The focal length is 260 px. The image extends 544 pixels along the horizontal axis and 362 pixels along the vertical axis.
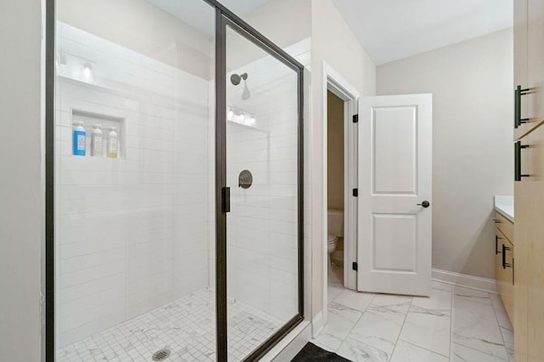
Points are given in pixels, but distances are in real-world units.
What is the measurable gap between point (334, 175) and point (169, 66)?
2.41 meters

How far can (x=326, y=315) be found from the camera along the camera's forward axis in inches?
80.9

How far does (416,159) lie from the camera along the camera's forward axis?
2.53 m

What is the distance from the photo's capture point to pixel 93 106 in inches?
70.3

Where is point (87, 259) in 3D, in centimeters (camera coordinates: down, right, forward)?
(54, -128, 176)

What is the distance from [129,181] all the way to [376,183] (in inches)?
88.7

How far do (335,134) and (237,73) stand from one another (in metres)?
2.26

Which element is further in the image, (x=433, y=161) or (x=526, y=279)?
(x=433, y=161)

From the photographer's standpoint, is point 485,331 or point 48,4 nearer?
point 48,4

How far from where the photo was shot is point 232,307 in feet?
5.16

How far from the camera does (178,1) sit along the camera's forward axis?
6.43ft

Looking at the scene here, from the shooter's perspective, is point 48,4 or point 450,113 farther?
point 450,113

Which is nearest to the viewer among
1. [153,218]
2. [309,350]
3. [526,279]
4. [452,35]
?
[526,279]

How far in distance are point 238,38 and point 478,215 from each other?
2.82 meters

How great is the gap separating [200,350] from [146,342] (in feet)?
1.36

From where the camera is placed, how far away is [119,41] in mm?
1904

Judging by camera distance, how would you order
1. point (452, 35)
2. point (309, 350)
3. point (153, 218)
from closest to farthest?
point (309, 350) → point (153, 218) → point (452, 35)

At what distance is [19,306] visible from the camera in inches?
14.0

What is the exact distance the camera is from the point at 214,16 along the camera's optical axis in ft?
4.64

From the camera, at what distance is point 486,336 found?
1.87 metres

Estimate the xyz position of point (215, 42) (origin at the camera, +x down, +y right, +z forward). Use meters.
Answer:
(-0.75, -0.31, 1.39)

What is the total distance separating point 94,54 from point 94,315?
1.83 metres

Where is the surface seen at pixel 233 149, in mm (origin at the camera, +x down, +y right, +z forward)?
(-194, -238, 1584)
